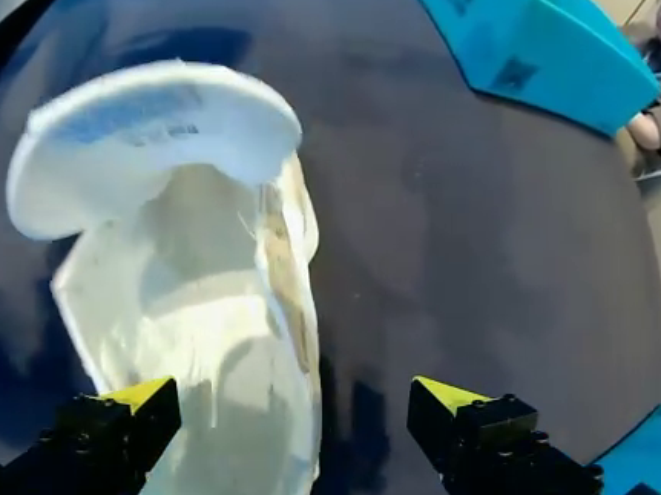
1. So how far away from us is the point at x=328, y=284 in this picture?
21.2 centimeters.
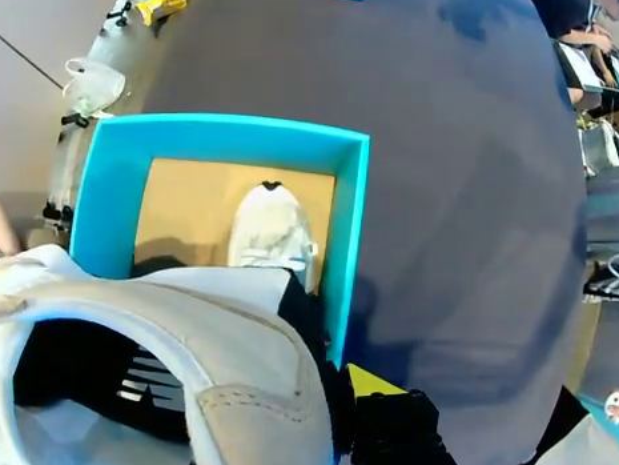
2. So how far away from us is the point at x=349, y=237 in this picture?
25.3 centimeters.
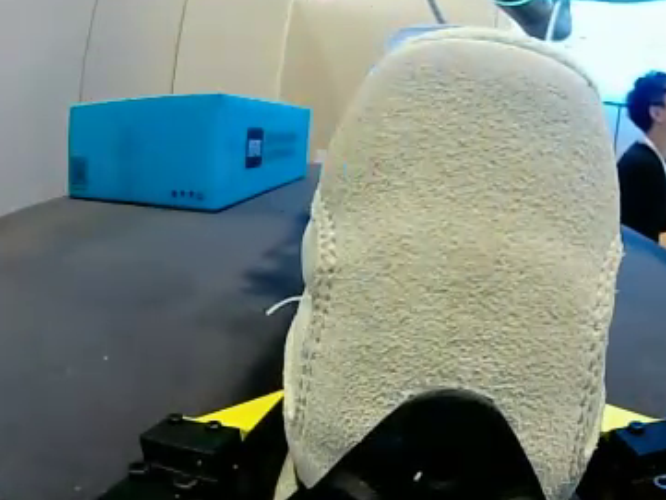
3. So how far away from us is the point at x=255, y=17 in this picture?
242.9 centimeters.
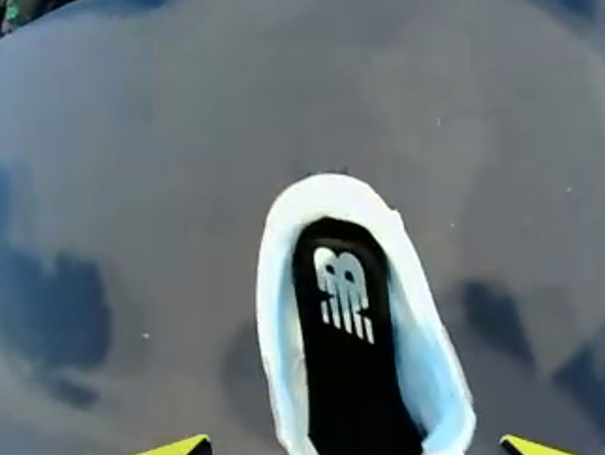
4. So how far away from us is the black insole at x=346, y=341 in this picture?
22.8 centimeters.
